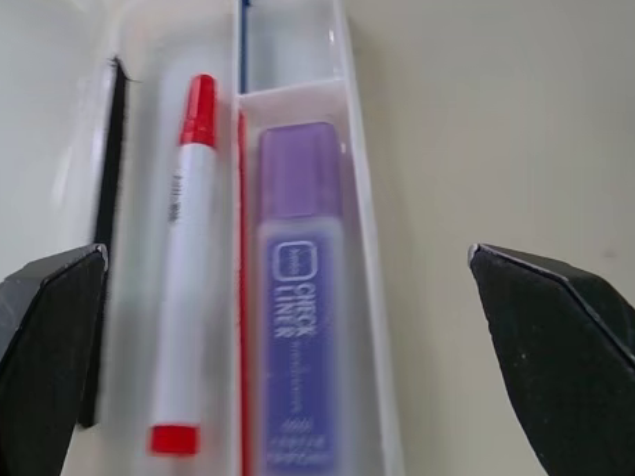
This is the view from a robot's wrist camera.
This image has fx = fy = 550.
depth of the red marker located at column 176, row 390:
15.0 cm
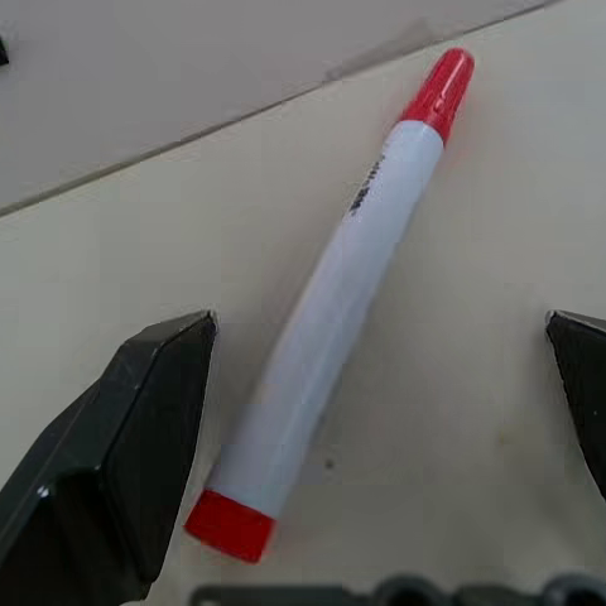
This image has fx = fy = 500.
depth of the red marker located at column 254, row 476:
8.4 cm
